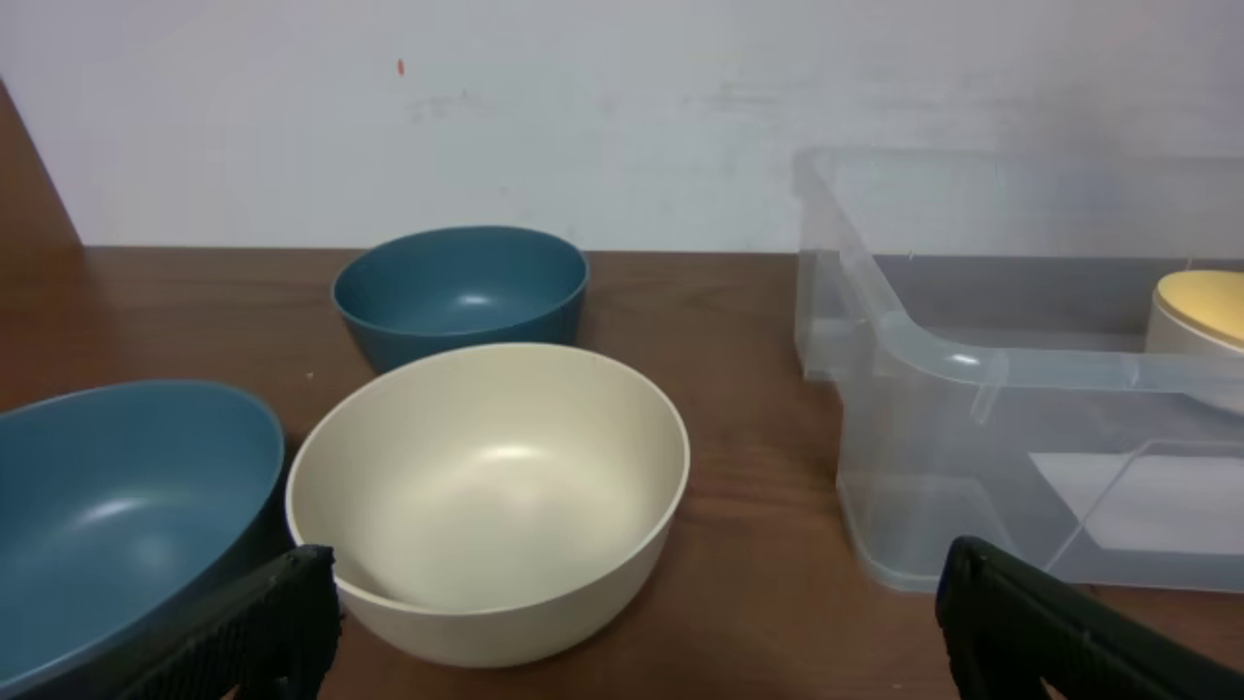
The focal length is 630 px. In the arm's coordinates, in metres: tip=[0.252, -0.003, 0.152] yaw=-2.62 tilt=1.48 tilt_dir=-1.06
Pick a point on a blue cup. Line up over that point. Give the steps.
Blue cup: at (473, 284)
Going straight down, the gripper lands: below the picture
Error right in the picture ≈ -0.111 m
Error up in the picture ≈ 0.374 m
Picture right, in the arm's axes = (cos(yaw), sin(yaw)) = (cos(-2.62), sin(-2.62)) = (-0.867, -0.498)
Picture up, in the arm's axes = (-sin(yaw), cos(yaw)) = (0.498, -0.867)
Move = error right * picture right + error up * picture up = -0.111 * (-0.867, -0.498) + 0.374 * (0.498, -0.867) = (0.282, -0.269) m
Goal = tip + move = (0.252, -0.003) + (0.282, -0.269) = (0.534, -0.272) m
Distance to move = sqrt(0.282^2 + (-0.269)^2) = 0.390 m
Lined up before moving (within 0.02 m)? 0.390 >= 0.02, so no
